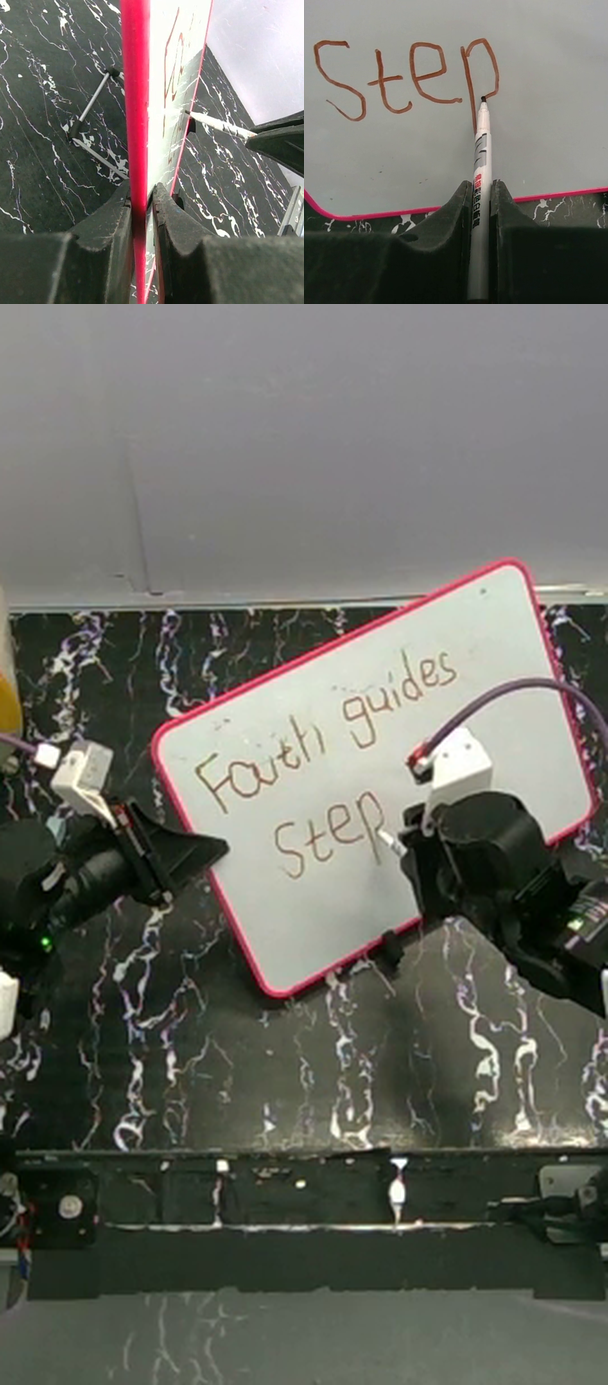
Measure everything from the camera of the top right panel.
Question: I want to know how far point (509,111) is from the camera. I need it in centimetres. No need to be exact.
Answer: 19

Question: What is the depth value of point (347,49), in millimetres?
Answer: 175

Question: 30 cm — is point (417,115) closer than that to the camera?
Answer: Yes

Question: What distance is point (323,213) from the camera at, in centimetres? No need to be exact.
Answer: 28

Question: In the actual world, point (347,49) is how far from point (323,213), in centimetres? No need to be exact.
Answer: 17

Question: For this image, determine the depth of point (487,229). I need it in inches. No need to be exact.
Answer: 4

